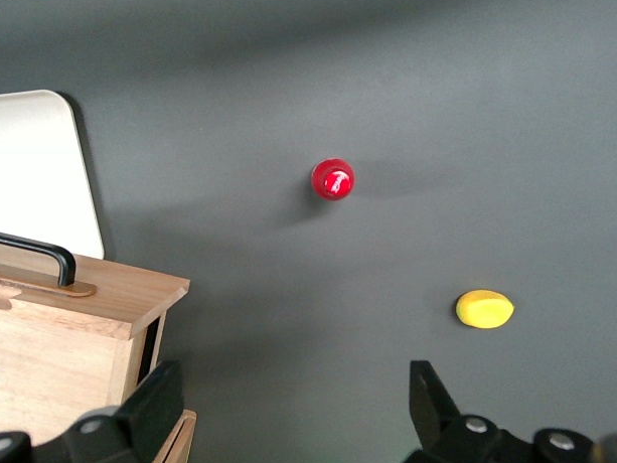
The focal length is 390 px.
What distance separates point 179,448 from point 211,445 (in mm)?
101

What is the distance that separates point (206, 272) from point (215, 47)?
335 millimetres

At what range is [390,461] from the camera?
2.231 ft

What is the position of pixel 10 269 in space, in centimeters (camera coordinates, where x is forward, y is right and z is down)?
(34.1, -26.1, 3.3)

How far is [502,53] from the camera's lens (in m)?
0.571

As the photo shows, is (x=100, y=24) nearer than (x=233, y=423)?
Yes

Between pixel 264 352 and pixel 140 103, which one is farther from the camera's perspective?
pixel 264 352

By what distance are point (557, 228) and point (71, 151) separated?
0.764 m

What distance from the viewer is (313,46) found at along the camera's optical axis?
1.851ft

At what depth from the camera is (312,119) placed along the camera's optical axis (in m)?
0.581

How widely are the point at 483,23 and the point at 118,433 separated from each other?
2.173ft

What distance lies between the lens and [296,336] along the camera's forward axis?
637mm

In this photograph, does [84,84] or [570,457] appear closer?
[570,457]

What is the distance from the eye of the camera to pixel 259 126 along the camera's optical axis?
581mm

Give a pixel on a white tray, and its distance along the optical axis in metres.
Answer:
[39, 163], 0.579 metres

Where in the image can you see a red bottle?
(333,180)

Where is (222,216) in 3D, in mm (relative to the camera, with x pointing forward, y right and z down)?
(602, -132, -22)

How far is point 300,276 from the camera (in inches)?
24.41

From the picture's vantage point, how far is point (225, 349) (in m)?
0.638
